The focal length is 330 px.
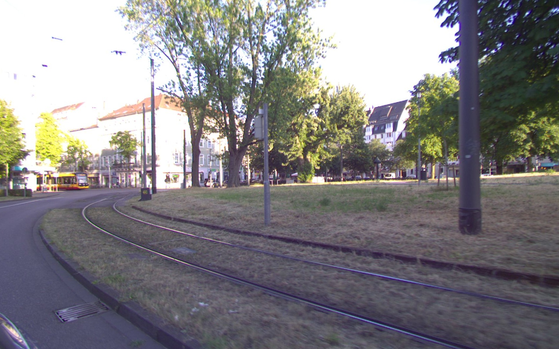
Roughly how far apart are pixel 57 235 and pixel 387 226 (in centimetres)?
854

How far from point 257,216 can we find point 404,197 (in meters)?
6.82

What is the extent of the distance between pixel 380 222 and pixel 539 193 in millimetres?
7919

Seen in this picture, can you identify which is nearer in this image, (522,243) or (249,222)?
(522,243)

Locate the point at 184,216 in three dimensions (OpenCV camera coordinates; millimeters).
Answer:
(-3347, 1444, 11447)

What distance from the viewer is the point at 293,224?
27.3 ft

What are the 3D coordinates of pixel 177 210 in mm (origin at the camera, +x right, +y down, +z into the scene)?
(-4197, 1455, 13361)

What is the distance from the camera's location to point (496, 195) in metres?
11.8

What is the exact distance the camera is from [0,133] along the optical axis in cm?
3174

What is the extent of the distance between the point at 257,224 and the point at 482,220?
519 centimetres

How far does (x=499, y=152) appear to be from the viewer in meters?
43.3

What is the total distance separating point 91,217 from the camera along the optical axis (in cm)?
1368

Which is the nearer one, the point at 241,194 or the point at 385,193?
the point at 385,193

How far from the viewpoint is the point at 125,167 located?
7806 cm

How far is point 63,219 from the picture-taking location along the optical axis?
13.1m

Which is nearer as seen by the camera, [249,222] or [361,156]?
[249,222]

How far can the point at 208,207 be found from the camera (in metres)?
13.4

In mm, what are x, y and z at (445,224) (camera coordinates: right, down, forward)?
(3633, 1068, 7124)

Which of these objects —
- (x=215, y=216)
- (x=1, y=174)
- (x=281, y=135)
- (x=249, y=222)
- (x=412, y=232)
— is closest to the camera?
(x=412, y=232)

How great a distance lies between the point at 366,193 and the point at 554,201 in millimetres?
7481

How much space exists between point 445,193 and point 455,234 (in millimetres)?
7801

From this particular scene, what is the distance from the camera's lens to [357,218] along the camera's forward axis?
8.58m

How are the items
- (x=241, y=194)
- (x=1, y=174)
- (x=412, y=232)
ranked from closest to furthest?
(x=412, y=232)
(x=241, y=194)
(x=1, y=174)
